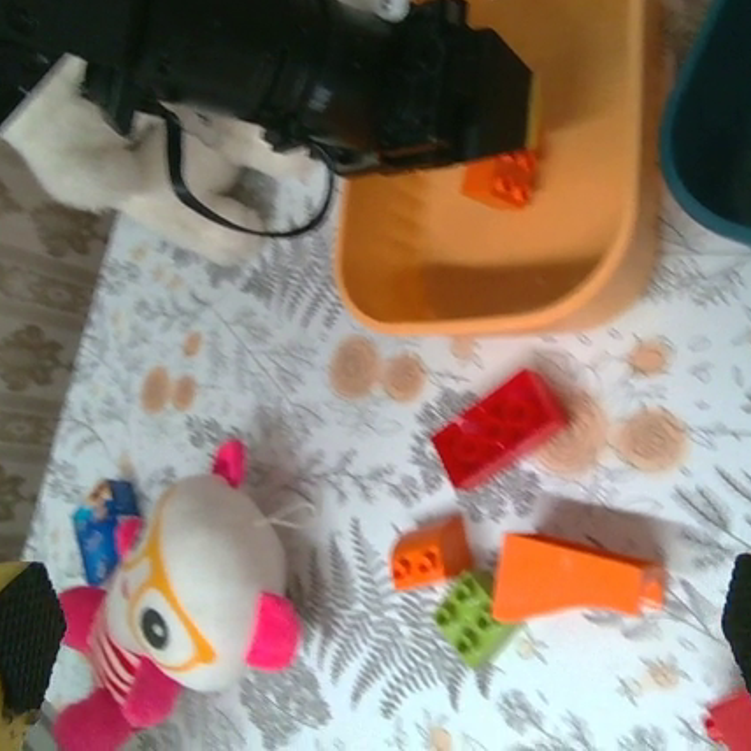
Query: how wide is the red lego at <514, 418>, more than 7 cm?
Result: No.
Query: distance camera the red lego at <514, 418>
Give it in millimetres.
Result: Approximately 332 mm.
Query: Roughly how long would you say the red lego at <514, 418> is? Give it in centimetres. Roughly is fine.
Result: Maybe 7 cm.
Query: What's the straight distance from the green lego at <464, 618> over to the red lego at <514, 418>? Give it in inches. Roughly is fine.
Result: Best guess: 4 in.
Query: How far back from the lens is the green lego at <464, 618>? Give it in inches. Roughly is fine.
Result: Somewhere near 13 in.
